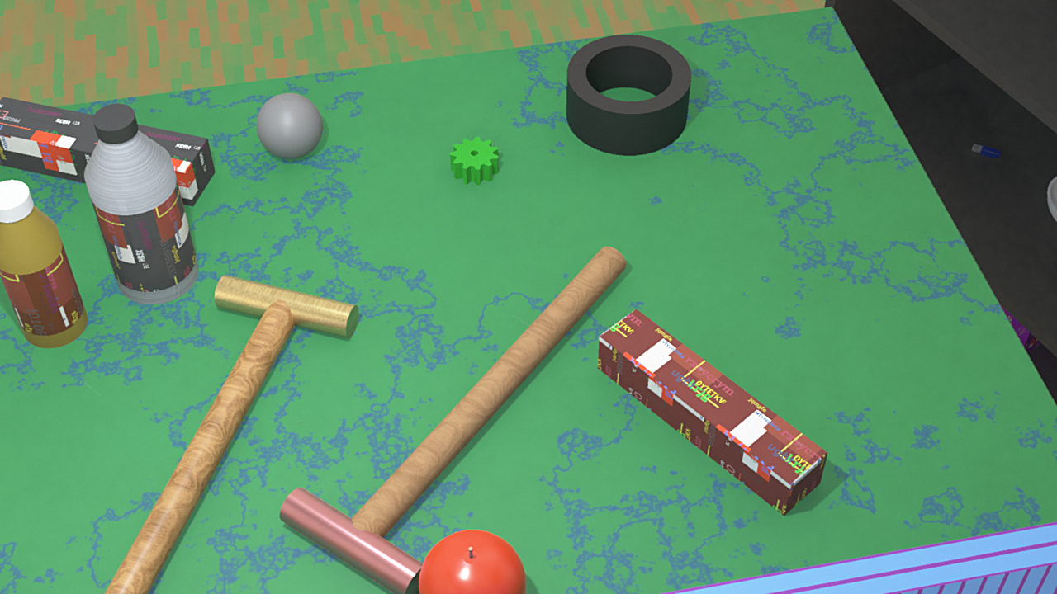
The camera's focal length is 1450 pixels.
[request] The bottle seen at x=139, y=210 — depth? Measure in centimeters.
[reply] 108
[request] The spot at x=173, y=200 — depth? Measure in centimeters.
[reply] 110
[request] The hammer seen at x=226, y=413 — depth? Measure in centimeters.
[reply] 105
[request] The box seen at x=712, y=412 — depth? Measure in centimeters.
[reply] 103
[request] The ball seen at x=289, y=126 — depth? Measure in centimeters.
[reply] 123
